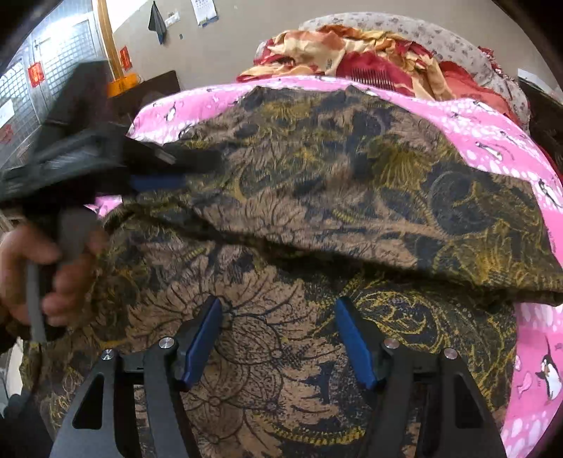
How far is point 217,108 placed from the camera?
311mm

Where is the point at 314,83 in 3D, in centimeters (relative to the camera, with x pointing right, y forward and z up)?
(7.2, 34.3, 31.8)

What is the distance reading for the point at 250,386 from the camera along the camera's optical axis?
0.092 meters

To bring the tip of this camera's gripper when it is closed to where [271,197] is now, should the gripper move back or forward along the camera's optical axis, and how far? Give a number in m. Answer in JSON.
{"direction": "forward", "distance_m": 0.042}

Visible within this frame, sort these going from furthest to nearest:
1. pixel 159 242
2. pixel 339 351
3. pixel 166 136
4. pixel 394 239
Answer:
pixel 166 136
pixel 159 242
pixel 394 239
pixel 339 351

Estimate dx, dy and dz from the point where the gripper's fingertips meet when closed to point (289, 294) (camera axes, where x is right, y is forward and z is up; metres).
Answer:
(0.005, -0.004, 0.006)

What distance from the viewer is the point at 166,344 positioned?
6.9 centimetres

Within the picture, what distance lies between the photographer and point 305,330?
4.27 inches

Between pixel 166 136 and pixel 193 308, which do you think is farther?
pixel 166 136

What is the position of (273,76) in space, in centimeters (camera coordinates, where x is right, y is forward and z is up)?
(-1.1, 40.2, 39.3)

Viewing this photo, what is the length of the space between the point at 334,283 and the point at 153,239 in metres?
0.158

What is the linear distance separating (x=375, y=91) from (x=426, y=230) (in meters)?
0.348

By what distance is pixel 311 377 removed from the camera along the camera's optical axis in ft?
0.295

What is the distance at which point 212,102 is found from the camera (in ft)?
1.034

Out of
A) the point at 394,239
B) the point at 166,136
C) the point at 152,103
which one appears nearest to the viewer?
the point at 394,239

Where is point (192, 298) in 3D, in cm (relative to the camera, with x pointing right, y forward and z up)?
(-5.5, 12.8, -3.6)

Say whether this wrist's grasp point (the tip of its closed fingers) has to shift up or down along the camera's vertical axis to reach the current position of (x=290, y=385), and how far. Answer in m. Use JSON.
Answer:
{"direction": "down", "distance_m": 0.034}

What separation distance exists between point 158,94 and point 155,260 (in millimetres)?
1865

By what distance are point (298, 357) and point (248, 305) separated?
42 millimetres

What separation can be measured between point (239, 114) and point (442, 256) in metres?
0.308

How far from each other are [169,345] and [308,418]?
70 mm

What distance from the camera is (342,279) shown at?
122 millimetres

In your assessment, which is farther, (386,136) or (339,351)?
(386,136)

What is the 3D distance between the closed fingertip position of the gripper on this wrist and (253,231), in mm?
52

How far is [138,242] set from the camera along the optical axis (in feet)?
0.576

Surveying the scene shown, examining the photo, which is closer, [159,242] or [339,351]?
[339,351]

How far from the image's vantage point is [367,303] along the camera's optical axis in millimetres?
107
